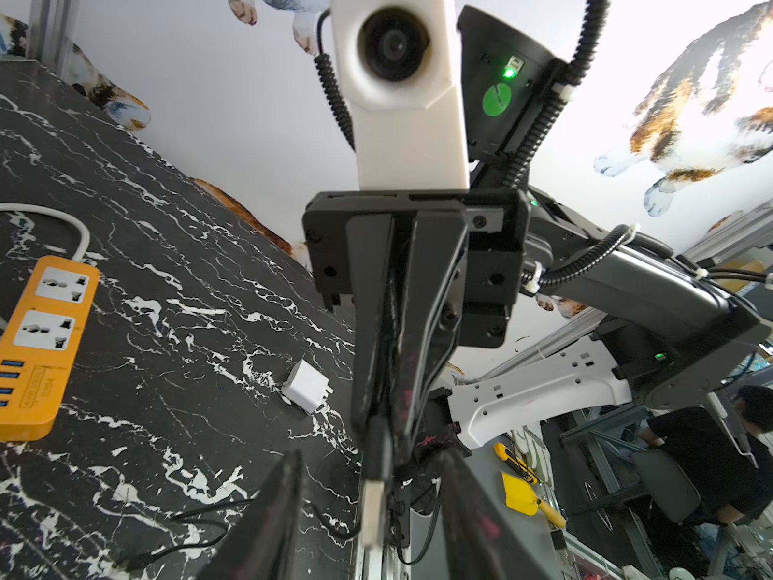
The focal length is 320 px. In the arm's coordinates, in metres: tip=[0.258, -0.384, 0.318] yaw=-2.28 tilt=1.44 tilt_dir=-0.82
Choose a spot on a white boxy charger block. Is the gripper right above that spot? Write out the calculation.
White boxy charger block: pixel (307, 389)
Going straight down, the gripper lands at: (373, 466)
Gap right in the picture ≈ 0.112 m, ignoring height (the point only appears left of the landing spot because of the viewpoint)
Gap up in the picture ≈ 0.235 m
Picture right, in the arm's axes = (cos(yaw), sin(yaw)) = (cos(-2.28), sin(-2.28)) = (-0.651, -0.759)
Picture up, in the arm's axes = (-sin(yaw), cos(yaw)) = (0.759, -0.651)
Move = gap right × picture right + gap up × picture up = 0.112 × (-0.651, -0.759) + 0.235 × (0.759, -0.651) = (0.105, -0.238) m
Goal = tip + move = (0.258, -0.384) + (0.105, -0.238) = (0.363, -0.622) m
Length of the move = √(0.105² + (-0.238)²) = 0.260 m
Lined up (within 0.02 m)? 0.260 ≥ 0.02, so no
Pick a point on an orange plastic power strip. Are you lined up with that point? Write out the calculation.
Orange plastic power strip: pixel (21, 389)
Going straight down, the gripper lands at: (373, 466)
Gap right in the picture ≈ -0.139 m
Gap up in the picture ≈ 0.116 m
Picture right, in the arm's axes = (cos(yaw), sin(yaw)) = (cos(-2.28), sin(-2.28)) = (-0.651, -0.759)
Picture up, in the arm's axes = (-sin(yaw), cos(yaw)) = (0.759, -0.651)
Move = gap right × picture right + gap up × picture up = -0.139 × (-0.651, -0.759) + 0.116 × (0.759, -0.651) = (0.179, 0.030) m
Goal = tip + move = (0.258, -0.384) + (0.179, 0.030) = (0.437, -0.354) m
Length of the move = √(0.179² + 0.030²) = 0.181 m
Lined up (within 0.02 m)? 0.181 ≥ 0.02, so no
